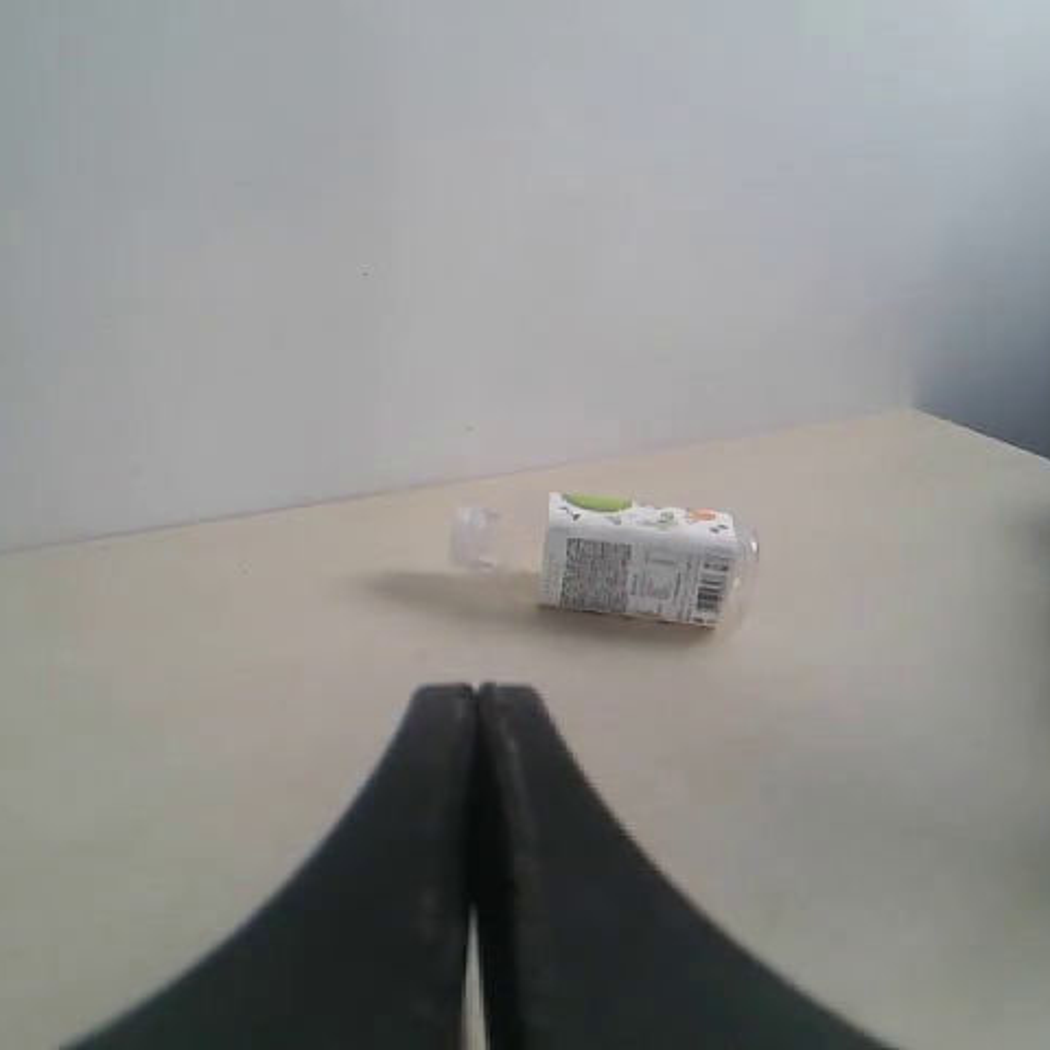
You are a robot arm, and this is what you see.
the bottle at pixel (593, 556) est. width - 6.6cm.
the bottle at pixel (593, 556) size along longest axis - 18.1cm.
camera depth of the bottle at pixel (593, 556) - 62.7cm.
